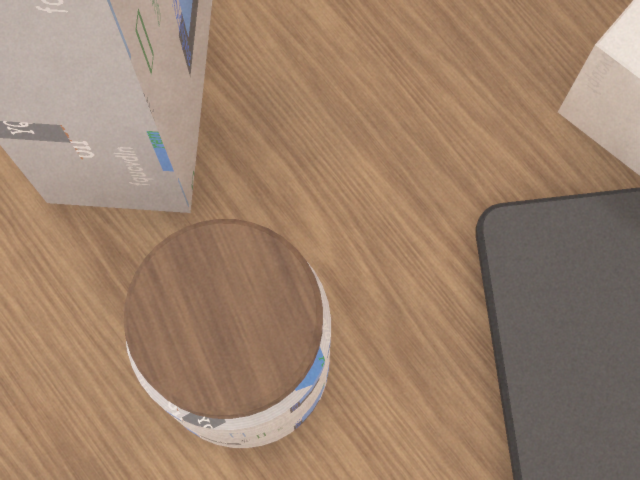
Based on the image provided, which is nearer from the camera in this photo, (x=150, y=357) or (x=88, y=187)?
(x=150, y=357)

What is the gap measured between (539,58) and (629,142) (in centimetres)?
5.3

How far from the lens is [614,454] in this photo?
0.407 meters

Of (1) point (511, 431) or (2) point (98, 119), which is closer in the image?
(2) point (98, 119)

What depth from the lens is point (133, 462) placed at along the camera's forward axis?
41.5 centimetres

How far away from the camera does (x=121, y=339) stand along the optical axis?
42.6 cm

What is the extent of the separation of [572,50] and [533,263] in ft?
0.294

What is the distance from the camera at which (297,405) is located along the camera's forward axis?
0.353 metres

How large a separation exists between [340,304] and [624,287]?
0.337 ft

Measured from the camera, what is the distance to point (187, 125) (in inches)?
16.23

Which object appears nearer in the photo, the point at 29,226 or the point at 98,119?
the point at 98,119

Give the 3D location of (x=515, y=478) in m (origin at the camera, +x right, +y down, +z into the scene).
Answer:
(0.068, 0.083, 0.407)

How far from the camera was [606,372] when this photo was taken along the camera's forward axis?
41.4cm

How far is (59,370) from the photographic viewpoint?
1.387ft

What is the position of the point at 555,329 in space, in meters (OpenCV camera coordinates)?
(0.084, 0.032, 0.418)

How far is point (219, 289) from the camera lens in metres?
0.333

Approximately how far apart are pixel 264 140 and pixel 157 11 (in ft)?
0.384
